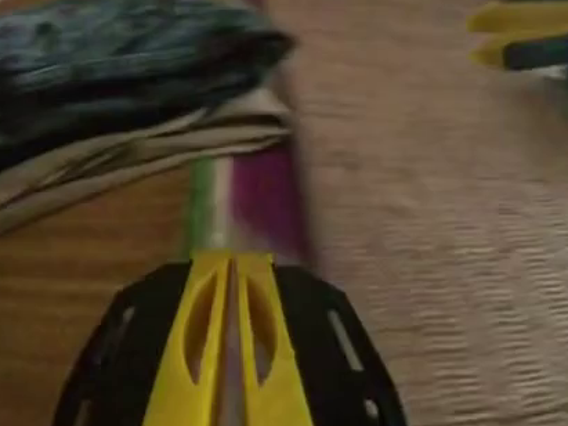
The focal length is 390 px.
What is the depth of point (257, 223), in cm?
37.8
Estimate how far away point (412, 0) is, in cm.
87.5
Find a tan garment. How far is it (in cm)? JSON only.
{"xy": [249, 123], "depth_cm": 42.9}
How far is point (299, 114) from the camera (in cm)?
48.1
